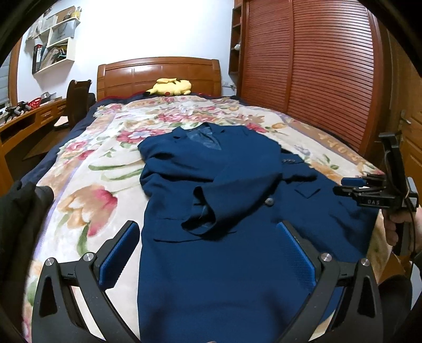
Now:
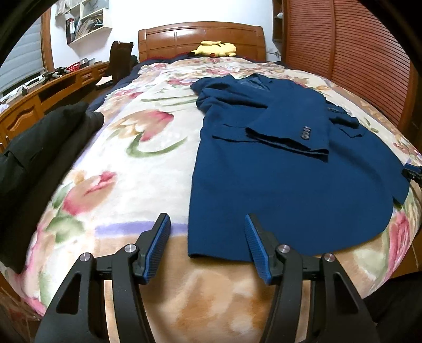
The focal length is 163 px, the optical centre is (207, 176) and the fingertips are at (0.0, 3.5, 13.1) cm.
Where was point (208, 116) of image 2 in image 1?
[149, 207]
